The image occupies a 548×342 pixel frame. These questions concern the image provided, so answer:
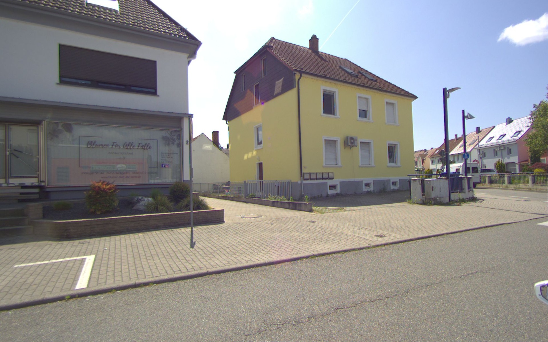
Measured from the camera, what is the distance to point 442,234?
6883 mm

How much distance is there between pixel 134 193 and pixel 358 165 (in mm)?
14243

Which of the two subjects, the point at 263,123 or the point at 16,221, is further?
the point at 263,123

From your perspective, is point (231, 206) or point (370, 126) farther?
point (370, 126)

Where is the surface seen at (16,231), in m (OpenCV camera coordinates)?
(-6.31, 1.37, 6.84)

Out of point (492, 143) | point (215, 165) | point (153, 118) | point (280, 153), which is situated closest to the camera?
point (153, 118)

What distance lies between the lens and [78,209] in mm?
7627

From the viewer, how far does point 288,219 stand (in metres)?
8.71

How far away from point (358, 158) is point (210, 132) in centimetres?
1698

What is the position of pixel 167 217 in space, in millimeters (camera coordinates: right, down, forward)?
(-2975, 1181, 7712)

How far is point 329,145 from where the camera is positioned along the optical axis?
17936 mm

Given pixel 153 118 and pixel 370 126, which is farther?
pixel 370 126

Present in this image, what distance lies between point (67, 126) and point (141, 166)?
111 inches

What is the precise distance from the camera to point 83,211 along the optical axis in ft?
24.5

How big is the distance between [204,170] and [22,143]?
1926 centimetres

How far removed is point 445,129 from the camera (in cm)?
1415

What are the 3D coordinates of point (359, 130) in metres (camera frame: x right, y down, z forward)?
(5.70, -2.83, 19.24)

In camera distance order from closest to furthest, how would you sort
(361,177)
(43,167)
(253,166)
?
1. (43,167)
2. (361,177)
3. (253,166)

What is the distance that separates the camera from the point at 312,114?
55.9 feet

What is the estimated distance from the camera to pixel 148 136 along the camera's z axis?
11688mm

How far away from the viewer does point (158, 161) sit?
11.8 meters

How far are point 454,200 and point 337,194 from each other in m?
5.98

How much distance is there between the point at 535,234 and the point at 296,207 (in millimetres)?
6831
